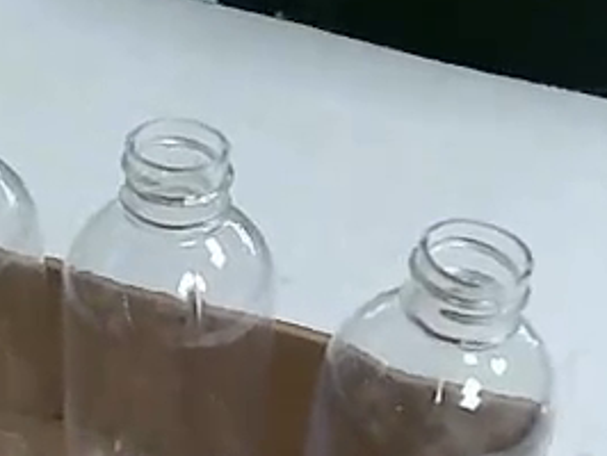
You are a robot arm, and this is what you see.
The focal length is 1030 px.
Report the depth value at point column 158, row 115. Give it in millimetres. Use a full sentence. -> Looking through the camera, point column 158, row 115 is about 401 mm away.
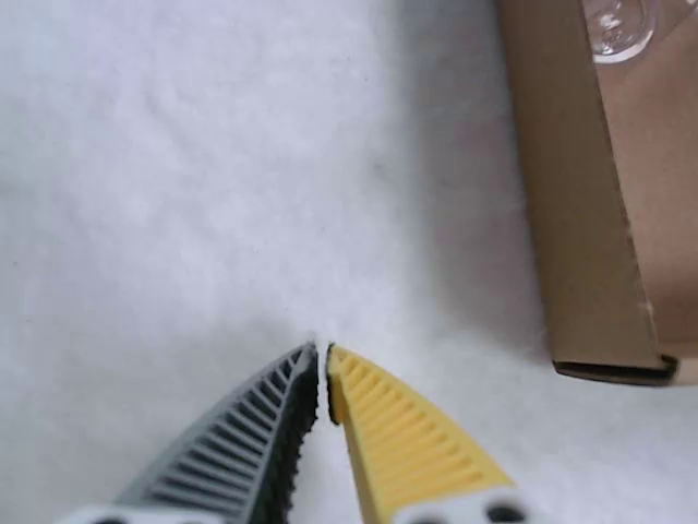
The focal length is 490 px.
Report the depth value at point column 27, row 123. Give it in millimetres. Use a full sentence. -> Looking through the camera, point column 27, row 123 is about 166 mm away.
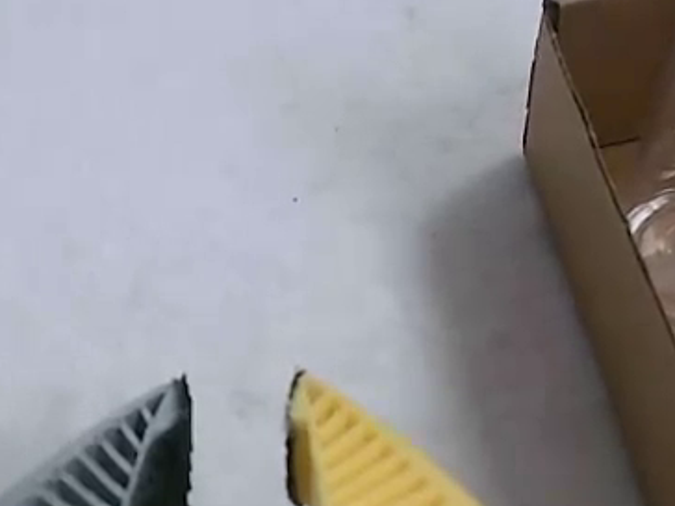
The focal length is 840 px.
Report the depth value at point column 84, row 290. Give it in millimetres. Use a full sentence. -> Looking through the camera, point column 84, row 290 is about 230 mm away.
